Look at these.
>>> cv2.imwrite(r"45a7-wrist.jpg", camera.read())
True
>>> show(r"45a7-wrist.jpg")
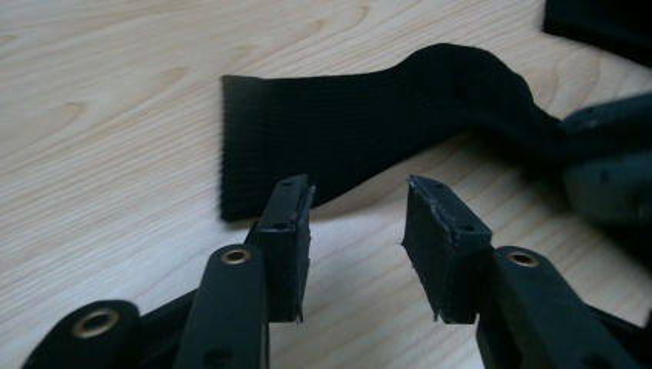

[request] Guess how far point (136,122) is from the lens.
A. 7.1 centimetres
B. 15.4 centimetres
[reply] B
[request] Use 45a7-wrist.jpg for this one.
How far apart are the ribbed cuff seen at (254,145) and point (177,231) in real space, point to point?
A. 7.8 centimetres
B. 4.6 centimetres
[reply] B
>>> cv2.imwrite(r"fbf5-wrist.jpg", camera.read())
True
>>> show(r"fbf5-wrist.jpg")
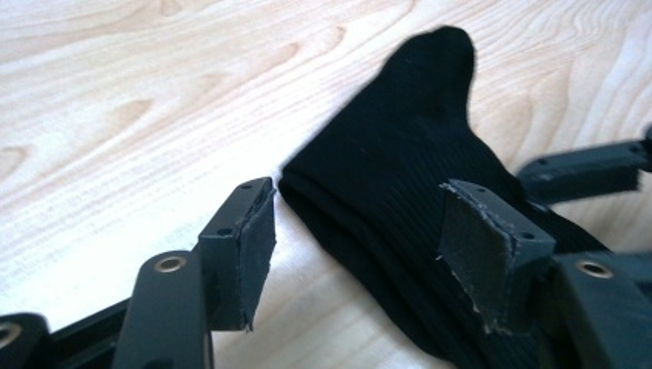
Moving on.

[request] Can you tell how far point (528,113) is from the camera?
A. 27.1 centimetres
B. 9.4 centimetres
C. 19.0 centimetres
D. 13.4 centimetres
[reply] C
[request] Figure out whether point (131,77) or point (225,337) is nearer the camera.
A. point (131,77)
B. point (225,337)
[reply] B
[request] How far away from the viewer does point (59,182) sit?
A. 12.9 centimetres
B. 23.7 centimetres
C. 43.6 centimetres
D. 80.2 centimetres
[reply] A
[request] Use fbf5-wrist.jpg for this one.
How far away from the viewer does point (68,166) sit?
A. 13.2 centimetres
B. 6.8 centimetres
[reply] A
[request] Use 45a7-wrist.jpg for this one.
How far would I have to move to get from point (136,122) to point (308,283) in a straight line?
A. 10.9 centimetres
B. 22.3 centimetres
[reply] A
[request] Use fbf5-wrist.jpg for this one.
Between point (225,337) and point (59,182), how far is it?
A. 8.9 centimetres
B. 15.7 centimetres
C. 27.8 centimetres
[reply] A
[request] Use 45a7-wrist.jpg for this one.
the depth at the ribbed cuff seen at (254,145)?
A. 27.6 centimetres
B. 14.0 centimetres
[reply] B
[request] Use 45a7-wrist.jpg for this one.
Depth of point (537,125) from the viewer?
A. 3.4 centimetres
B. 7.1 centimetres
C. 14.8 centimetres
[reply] C
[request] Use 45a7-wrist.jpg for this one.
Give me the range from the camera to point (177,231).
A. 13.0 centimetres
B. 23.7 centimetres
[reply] A
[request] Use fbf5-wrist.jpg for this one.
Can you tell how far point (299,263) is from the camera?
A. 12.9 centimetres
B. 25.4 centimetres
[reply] A
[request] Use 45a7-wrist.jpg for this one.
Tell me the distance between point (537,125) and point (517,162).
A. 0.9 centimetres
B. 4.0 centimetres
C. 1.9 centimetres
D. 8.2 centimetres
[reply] C
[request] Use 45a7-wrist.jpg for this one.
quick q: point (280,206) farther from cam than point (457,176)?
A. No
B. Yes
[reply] A
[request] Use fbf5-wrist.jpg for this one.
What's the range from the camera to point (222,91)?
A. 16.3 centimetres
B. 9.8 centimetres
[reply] A
